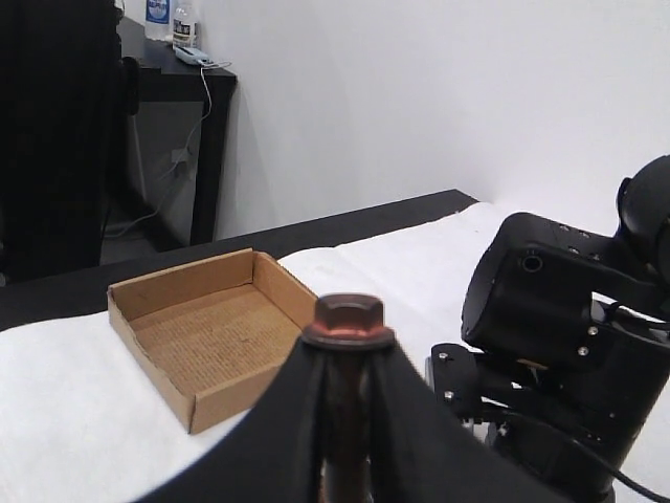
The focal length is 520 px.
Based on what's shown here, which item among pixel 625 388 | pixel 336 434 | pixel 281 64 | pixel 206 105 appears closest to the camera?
pixel 336 434

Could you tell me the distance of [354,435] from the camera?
10.0cm

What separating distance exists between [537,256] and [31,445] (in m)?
0.344

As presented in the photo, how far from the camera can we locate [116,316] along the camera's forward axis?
44.1cm

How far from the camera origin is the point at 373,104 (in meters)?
1.050

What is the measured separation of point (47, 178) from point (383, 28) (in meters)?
0.662

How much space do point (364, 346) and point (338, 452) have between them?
0.021 m

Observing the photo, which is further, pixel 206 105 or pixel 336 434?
pixel 206 105

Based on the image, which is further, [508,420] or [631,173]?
[631,173]

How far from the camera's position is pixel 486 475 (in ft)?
0.217

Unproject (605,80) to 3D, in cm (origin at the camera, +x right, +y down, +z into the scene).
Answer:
(36.6, -20.2, 70.8)

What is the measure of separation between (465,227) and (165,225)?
4.528 ft

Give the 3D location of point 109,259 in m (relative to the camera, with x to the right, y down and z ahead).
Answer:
(-0.764, 0.102, 1.755)

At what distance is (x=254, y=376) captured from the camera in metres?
0.397

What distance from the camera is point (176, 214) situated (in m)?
1.820

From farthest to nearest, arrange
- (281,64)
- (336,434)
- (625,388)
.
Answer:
(281,64) > (625,388) > (336,434)

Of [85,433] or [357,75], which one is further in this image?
[357,75]

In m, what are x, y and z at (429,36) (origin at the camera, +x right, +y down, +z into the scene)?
(0.165, -0.339, 0.913)

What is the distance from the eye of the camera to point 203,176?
1.561 metres

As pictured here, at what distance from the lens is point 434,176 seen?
0.966m

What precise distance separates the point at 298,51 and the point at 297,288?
834 millimetres

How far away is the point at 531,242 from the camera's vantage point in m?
0.263

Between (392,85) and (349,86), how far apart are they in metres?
0.124
